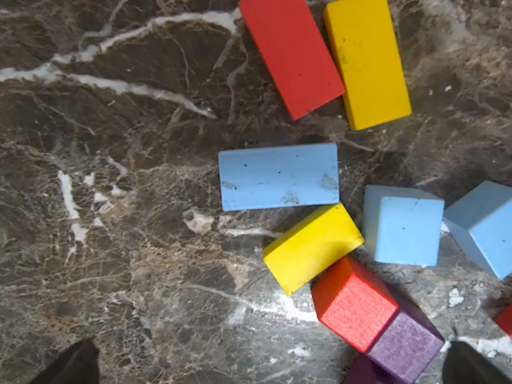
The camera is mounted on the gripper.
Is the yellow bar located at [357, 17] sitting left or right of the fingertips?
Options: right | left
right

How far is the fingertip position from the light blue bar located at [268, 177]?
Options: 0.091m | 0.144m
0.091m

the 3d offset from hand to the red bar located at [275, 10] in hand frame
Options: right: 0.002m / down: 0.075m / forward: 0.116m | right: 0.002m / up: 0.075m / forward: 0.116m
right: 0.002m / up: 0.075m / forward: 0.116m

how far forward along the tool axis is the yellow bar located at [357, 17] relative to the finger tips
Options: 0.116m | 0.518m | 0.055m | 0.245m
0.116m

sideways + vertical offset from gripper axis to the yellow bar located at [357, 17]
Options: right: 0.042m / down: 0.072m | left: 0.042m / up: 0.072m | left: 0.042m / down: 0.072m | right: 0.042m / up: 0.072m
right: 0.042m / up: 0.072m

